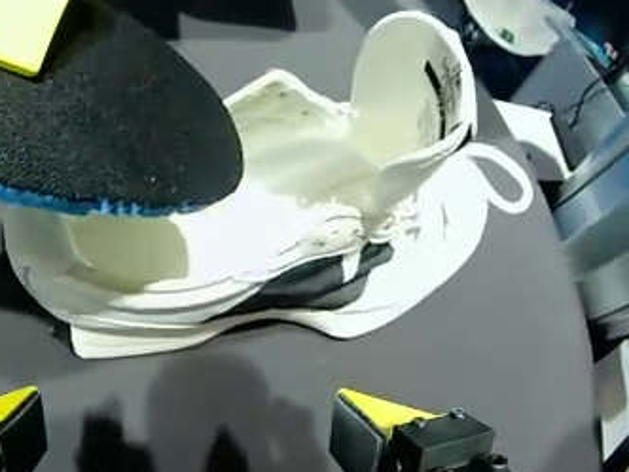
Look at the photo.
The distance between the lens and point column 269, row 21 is 36.7 cm.
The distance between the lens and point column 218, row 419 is 20.0 cm.
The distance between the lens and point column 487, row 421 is 25.8 cm.
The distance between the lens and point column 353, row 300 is 21.2 cm.
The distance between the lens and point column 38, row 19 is 7.0 cm.
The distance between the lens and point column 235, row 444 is 19.7 cm.
